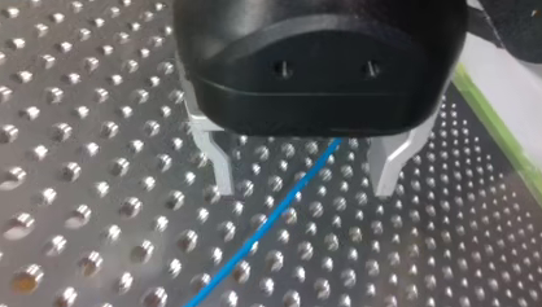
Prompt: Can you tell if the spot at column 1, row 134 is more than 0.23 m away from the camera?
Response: no

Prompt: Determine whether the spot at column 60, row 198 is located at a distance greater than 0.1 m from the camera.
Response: yes

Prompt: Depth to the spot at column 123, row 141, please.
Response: 0.186 m

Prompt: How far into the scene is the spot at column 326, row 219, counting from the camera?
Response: 0.222 m

